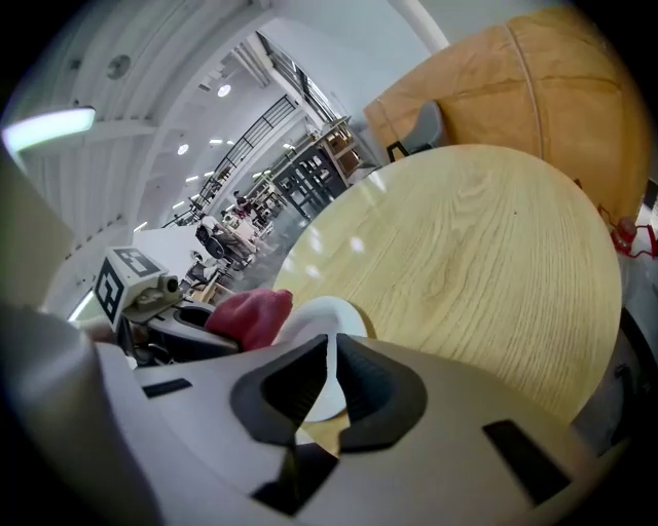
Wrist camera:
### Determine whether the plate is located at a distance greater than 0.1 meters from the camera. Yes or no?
Yes

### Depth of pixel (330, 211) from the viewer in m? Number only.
0.473

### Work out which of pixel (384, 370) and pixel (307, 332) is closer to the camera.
pixel (384, 370)

